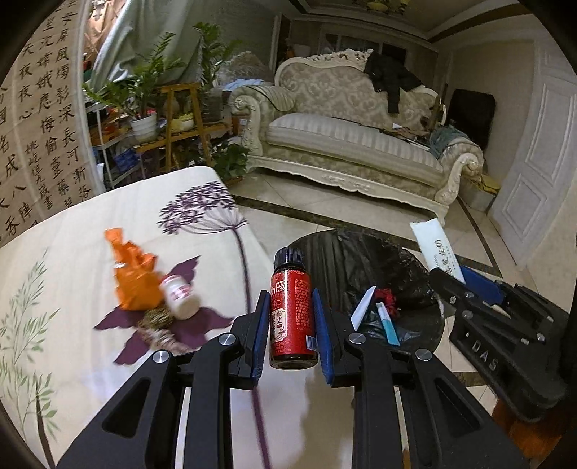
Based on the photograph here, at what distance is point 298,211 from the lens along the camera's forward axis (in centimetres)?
136.9

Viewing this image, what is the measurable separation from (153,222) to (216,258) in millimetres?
116

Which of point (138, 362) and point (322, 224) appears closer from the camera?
point (138, 362)

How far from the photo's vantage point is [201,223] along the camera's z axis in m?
0.246

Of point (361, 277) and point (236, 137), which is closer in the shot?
point (361, 277)

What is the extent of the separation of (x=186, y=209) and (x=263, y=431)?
0.861ft

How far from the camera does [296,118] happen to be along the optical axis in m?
1.354

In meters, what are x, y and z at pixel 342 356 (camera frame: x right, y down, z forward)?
(0.019, 0.041, 0.071)

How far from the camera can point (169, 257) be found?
205mm

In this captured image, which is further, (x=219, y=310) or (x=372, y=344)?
(x=219, y=310)

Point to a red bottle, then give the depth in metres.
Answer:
(291, 310), 0.102 metres

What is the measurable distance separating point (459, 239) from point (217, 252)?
180.5 cm

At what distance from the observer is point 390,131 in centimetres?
141.0

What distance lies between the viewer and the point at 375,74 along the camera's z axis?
1397 mm

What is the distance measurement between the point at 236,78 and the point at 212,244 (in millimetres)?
3100

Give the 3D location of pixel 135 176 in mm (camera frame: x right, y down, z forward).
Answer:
(-1015, -429, 1128)

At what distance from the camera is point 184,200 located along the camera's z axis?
0.280 m

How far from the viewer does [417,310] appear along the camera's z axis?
31.3 centimetres
